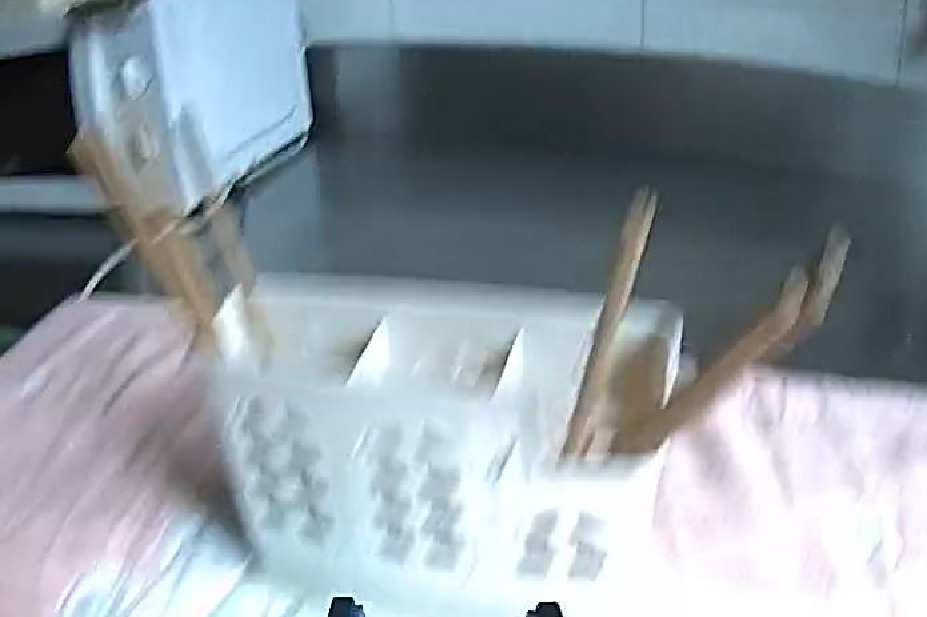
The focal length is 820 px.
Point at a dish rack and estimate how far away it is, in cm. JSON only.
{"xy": [388, 424], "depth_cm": 31.7}
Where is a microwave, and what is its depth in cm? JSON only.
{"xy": [188, 76], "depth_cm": 78.2}
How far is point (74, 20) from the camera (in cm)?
72.5
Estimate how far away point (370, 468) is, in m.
0.336
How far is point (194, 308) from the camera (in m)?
0.330
